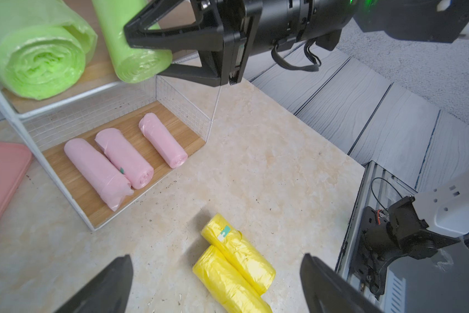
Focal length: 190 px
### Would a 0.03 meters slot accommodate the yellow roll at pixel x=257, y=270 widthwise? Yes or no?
no

